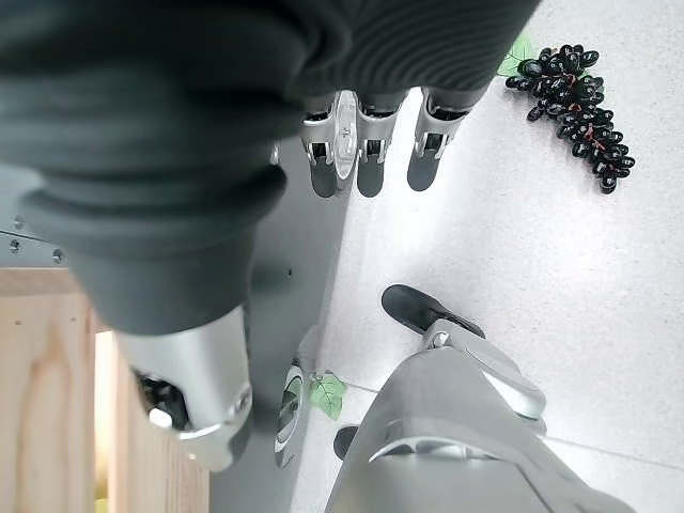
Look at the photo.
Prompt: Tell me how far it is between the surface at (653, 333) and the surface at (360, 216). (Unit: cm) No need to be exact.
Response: Approximately 53 cm

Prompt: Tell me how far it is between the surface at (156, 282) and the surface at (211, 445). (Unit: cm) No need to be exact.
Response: Approximately 5 cm

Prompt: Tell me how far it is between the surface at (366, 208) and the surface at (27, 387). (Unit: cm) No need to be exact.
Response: Approximately 57 cm

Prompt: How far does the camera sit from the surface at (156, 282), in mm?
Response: Approximately 61 mm

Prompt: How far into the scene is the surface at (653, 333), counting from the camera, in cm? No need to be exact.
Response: Approximately 56 cm

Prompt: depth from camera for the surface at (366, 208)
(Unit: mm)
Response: Approximately 645 mm

